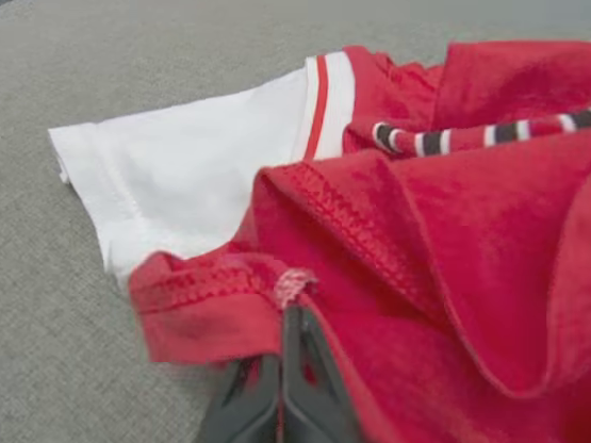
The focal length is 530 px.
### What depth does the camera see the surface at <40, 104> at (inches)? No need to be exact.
11in.

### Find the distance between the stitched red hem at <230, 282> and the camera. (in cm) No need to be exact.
11cm.

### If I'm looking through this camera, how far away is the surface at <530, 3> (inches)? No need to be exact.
14in.

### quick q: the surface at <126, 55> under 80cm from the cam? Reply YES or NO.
YES.

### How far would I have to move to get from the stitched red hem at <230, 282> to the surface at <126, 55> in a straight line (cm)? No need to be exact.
25cm.

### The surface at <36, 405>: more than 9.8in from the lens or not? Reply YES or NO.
NO.

